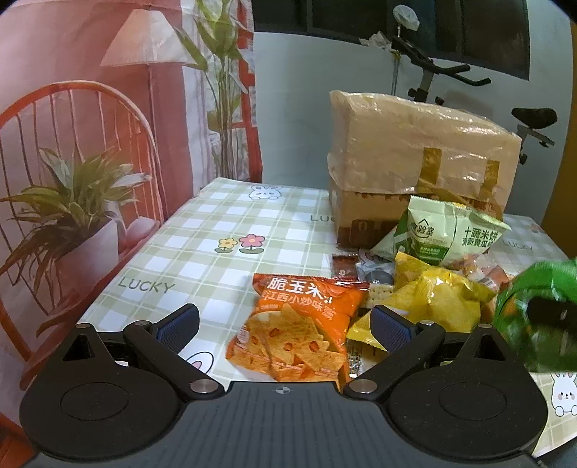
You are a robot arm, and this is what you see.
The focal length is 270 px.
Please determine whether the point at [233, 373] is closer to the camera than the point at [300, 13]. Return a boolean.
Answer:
true
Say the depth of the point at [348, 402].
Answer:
5.4cm
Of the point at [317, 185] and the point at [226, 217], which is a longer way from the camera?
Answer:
the point at [317, 185]
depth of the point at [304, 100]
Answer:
122.6cm
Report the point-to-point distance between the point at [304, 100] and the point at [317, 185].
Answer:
50.8cm
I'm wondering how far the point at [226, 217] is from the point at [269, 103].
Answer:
88.7cm
